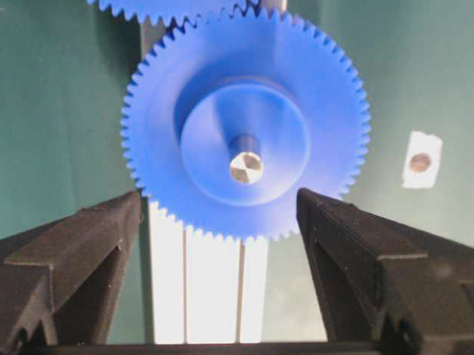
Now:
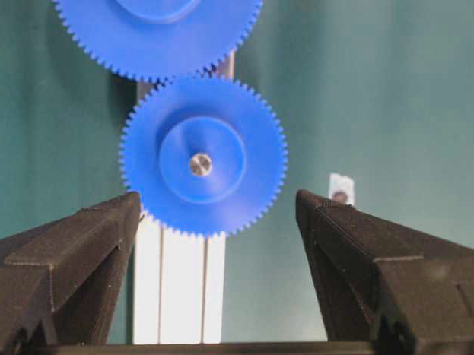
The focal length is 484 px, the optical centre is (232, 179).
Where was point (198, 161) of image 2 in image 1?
[242, 163]
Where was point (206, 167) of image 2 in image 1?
[254, 169]
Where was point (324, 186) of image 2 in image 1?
[402, 150]
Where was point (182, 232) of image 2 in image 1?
[215, 235]
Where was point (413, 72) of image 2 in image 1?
out of view
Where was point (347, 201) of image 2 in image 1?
[429, 167]
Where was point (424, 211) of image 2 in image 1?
out of view
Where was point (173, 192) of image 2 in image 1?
[203, 192]
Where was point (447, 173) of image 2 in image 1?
out of view
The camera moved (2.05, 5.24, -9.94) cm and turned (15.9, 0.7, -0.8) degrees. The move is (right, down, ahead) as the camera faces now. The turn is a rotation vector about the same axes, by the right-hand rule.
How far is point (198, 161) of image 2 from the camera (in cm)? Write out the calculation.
Match in image 1: (242, 163)
Lens distortion: small
With the camera's turn undone = (242, 163) rotated by (-15.9, -0.7, 0.8) degrees = (236, 300)
Shift in y = 300 - 161 = 139 px
Pixels from centre = 300 - 179 = 121 px
Depth = (focal length * move down - pixels from centre * move ahead) / shift = (484 * 5.24 - 121 * (-9.94)) / 139 = (2536.16 - (-1202.74)) / 139 = 3738.9 / 139 = 26.9 cm
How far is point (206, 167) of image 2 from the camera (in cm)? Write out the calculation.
Match in image 1: (254, 169)
Lens distortion: small
With the camera's turn undone = (254, 169) rotated by (-15.9, -0.7, 0.8) degrees = (248, 306)
Shift in y = 306 - 167 = 139 px
Pixels from centre = 306 - 179 = 127 px
Depth = (focal length * move down - pixels from centre * move ahead) / shift = (484 * 5.24 - 127 * (-9.94)) / 139 = (2536.16 - (-1262.38)) / 139 = 3798.54 / 139 = 27.3 cm
